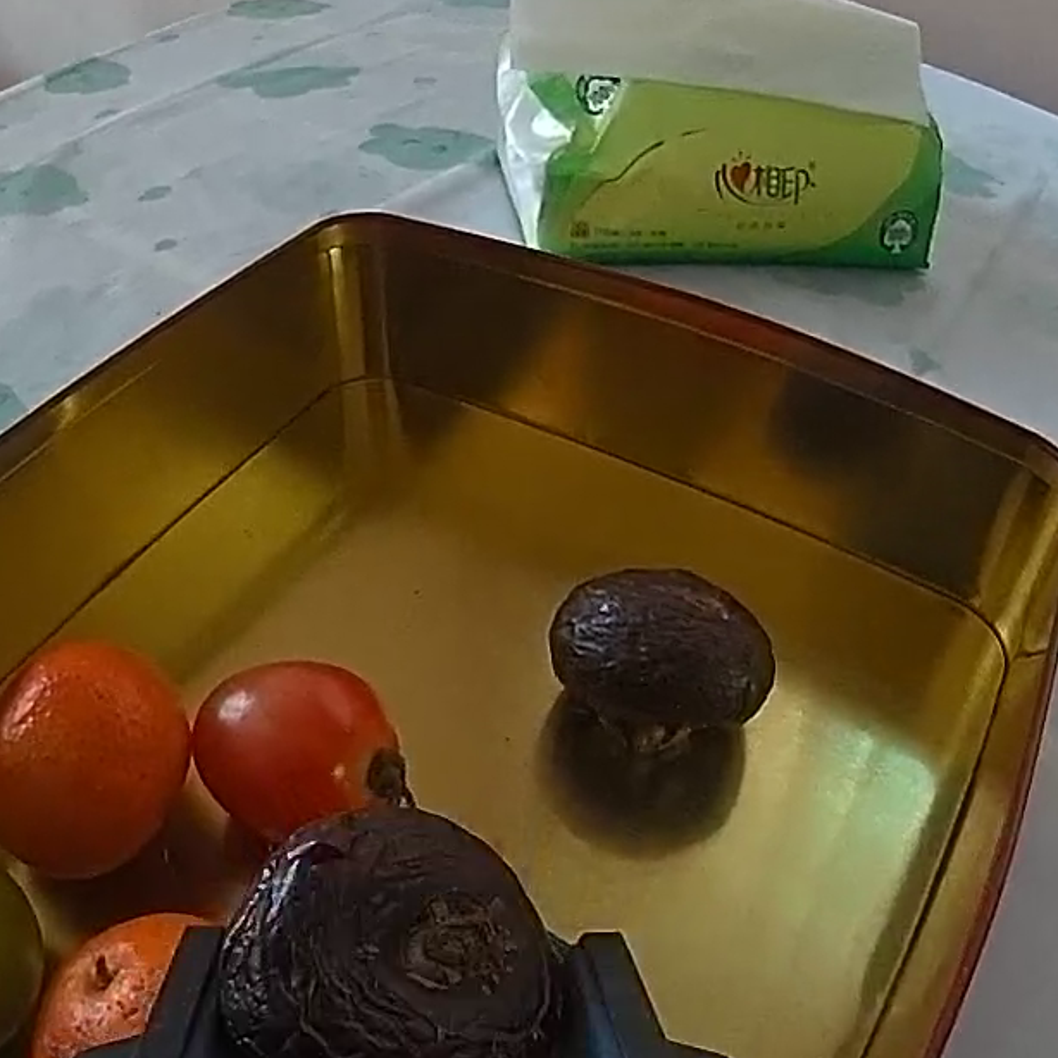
Toward the green tissue pack at <719, 152>, the gold tin tray at <738, 414> must move in the image in this vertical direction: up.
For it to be horizontally centred in the picture, the gold tin tray at <738, 414> would have to travel to the left.
Pushing the green tissue pack at <719, 152> to the dark wrinkled fruit at <659, 647> moves it, in depth from the camera, closer
The answer for where the gold tin tray at <738, 414> is vertically in the image relative to the dark wrinkled fruit at <659, 647> is up.
